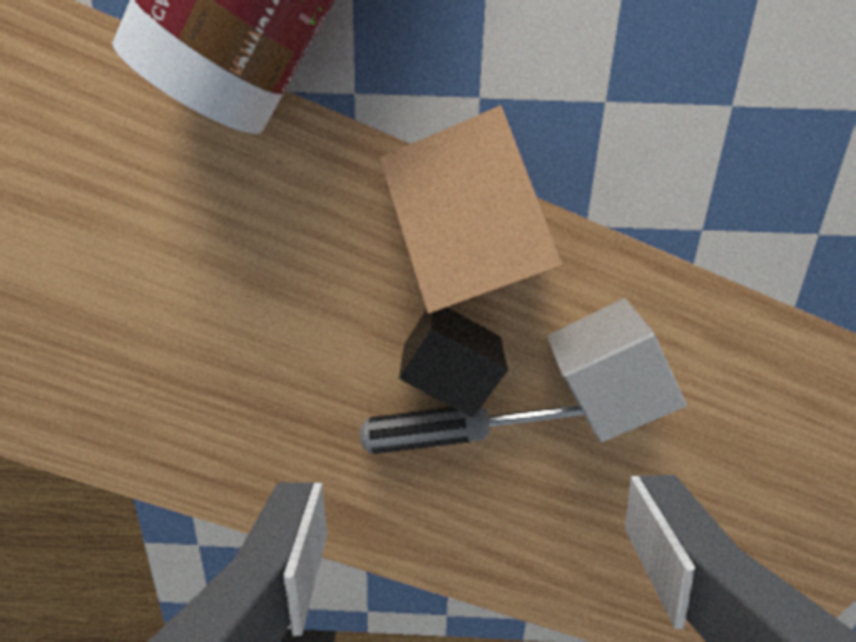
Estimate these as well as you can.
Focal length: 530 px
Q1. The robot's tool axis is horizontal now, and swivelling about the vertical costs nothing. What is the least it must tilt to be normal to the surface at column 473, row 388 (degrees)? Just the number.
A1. 90

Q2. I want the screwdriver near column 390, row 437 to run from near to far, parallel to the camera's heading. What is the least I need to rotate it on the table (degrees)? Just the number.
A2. 76

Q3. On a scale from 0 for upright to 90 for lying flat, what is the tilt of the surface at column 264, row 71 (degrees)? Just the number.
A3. 32

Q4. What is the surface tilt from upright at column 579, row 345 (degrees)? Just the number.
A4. 0

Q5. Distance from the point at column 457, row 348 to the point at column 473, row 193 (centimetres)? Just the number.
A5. 5.9

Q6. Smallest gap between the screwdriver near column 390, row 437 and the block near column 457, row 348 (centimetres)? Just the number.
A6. 1.0

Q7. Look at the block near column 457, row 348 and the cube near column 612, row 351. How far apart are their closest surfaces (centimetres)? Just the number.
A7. 2.0

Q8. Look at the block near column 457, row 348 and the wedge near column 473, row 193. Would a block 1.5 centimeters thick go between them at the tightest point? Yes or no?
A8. No

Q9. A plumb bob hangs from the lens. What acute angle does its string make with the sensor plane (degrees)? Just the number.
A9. 66

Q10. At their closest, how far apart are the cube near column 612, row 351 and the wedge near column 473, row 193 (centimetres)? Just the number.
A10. 4.1

